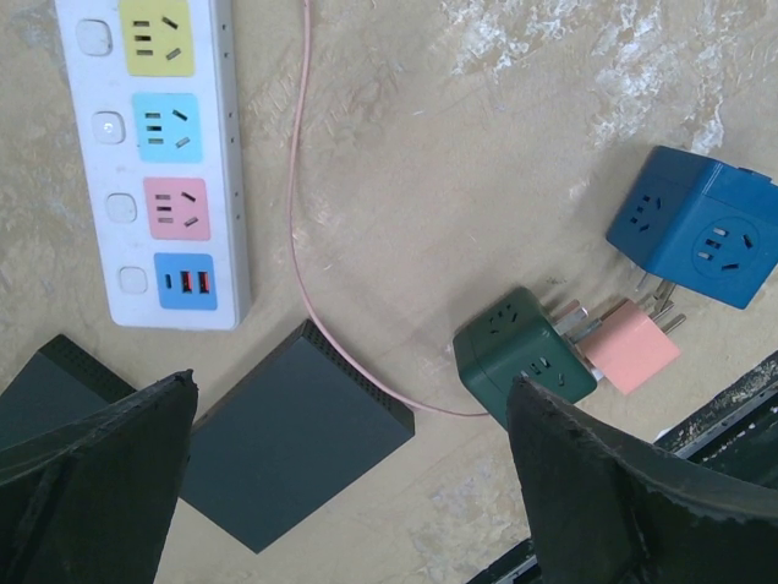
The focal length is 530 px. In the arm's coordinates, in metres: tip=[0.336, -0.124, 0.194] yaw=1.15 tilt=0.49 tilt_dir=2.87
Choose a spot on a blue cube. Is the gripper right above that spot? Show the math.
Blue cube: at (708, 223)
Going straight down, the gripper lands at: (386, 233)
Error right in the picture ≈ 0.155 m
Error up in the picture ≈ 0.024 m
Picture right, in the arm's axes = (cos(yaw), sin(yaw)) = (cos(1.15), sin(1.15)) = (0.408, 0.913)
Picture up, in the arm's axes = (-sin(yaw), cos(yaw)) = (-0.913, 0.408)
Move = error right × picture right + error up × picture up = 0.155 × (0.408, 0.913) + 0.024 × (-0.913, 0.408) = (0.041, 0.151) m
Goal = tip + move = (0.336, -0.124) + (0.041, 0.151) = (0.377, 0.027) m
Length of the move = √(0.041² + 0.151²) = 0.156 m
Lined up (within 0.02 m)? 0.156 ≥ 0.02, so no
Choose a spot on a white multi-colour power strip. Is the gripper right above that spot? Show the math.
White multi-colour power strip: at (146, 48)
Going straight down, the gripper lands at: (386, 233)
Error right in the picture ≈ -0.117 m
Error up in the picture ≈ 0.098 m
Picture right, in the arm's axes = (cos(yaw), sin(yaw)) = (cos(1.15), sin(1.15)) = (0.408, 0.913)
Picture up, in the arm's axes = (-sin(yaw), cos(yaw)) = (-0.913, 0.408)
Move = error right × picture right + error up × picture up = -0.117 × (0.408, 0.913) + 0.098 × (-0.913, 0.408) = (-0.137, -0.067) m
Goal = tip + move = (0.336, -0.124) + (-0.137, -0.067) = (0.199, -0.191) m
Length of the move = √((-0.137)² + (-0.067)²) = 0.153 m
Lined up (within 0.02 m)? 0.153 ≥ 0.02, so no
